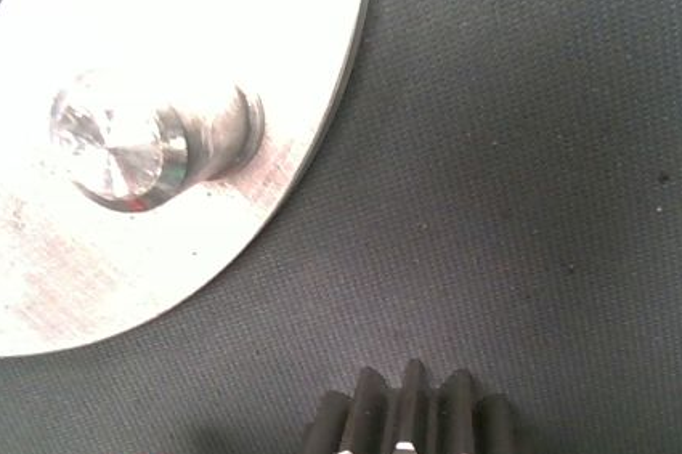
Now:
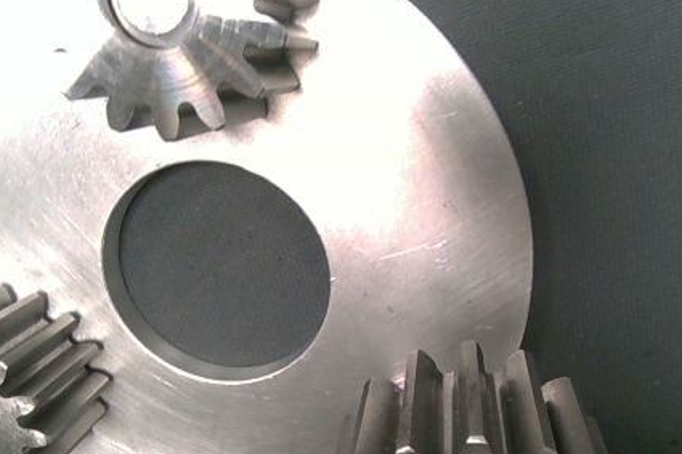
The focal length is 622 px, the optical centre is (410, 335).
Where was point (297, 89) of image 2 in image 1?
out of view
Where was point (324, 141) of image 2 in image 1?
out of view
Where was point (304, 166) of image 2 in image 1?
out of view
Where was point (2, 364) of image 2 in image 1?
out of view
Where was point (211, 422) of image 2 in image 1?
out of view
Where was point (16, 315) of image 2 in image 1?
out of view
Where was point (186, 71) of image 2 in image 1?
out of view
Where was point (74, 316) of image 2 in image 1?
out of view
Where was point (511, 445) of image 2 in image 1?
on the gripper
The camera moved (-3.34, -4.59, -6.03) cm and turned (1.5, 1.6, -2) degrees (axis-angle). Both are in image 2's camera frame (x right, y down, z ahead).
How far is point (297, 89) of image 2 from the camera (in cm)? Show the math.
In image 1: out of view, so can't triangulate
Estimated depth ≈ 11.8 cm
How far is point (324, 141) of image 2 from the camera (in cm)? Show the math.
In image 1: out of view, so can't triangulate
Estimated depth ≈ 12.2 cm
